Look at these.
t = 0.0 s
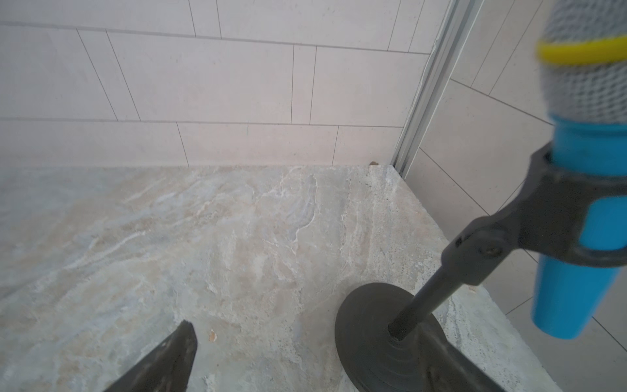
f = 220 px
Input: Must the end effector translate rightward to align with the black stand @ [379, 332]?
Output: yes
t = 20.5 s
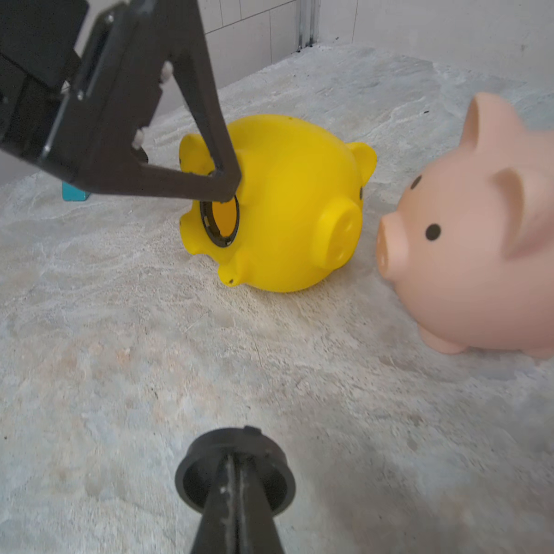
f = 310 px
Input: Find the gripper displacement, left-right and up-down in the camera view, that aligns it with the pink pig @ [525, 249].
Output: right: 11 centimeters and up: 5 centimeters
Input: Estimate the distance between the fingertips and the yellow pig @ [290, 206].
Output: 12 centimeters
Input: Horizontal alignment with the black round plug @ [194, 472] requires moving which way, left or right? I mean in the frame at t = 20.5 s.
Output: left
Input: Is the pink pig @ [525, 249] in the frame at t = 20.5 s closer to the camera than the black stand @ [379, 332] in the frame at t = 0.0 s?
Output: yes
